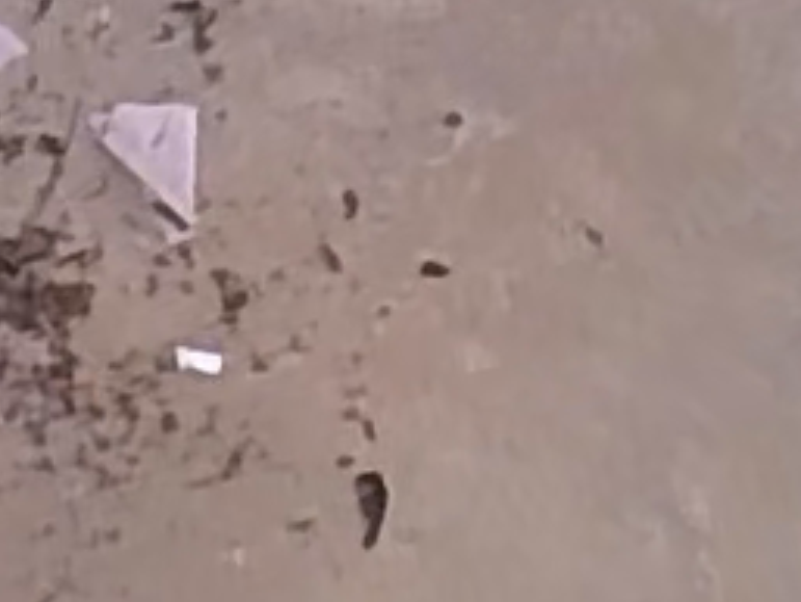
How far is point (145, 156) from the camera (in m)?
1.353
